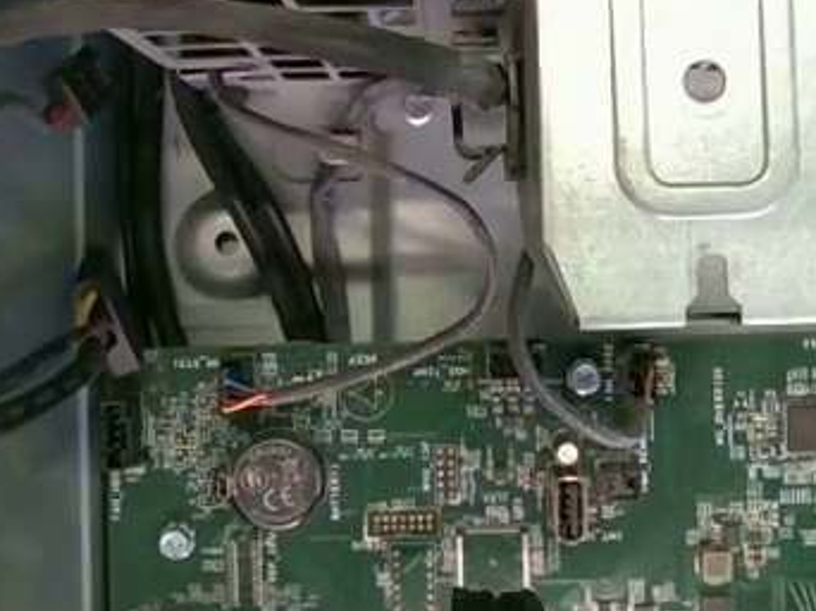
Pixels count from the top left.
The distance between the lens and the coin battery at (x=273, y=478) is 8 in.
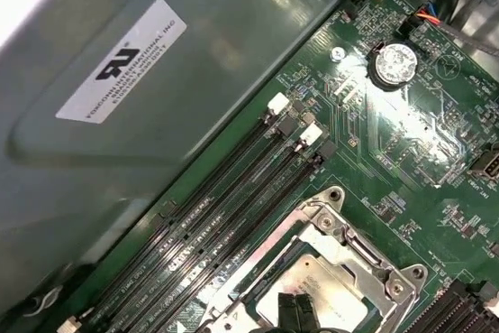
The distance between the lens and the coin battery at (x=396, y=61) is 7 in.
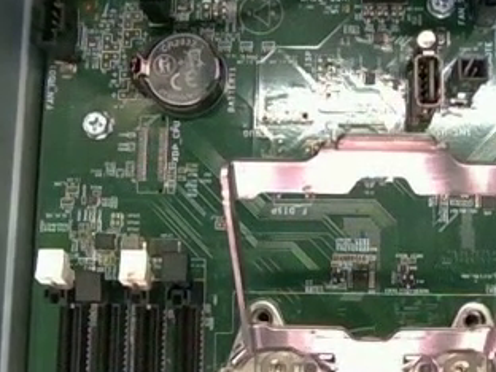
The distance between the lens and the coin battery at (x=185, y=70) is 7 in.
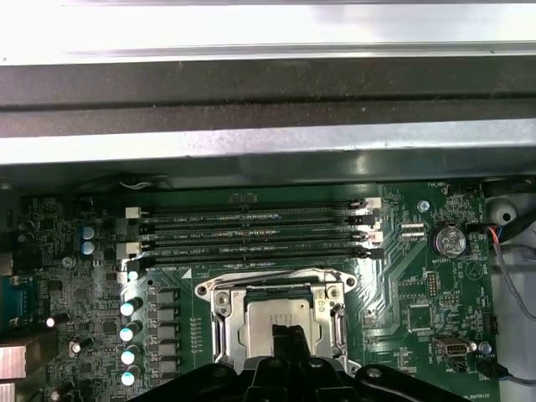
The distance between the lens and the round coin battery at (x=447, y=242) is 8 in.
